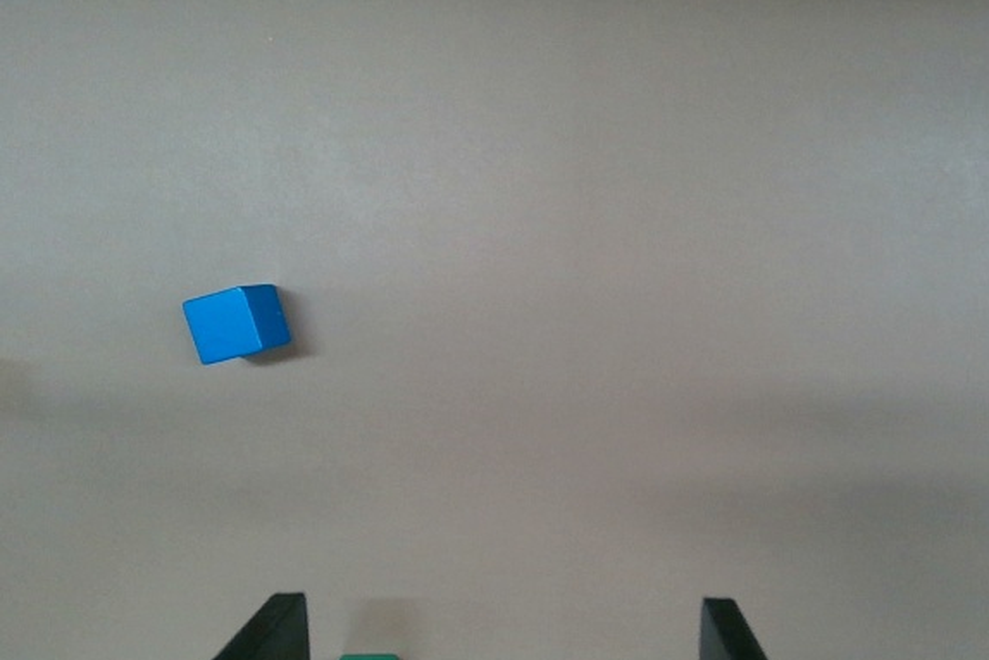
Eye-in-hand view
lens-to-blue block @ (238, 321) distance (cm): 49.3
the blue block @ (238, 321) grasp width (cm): 6.6
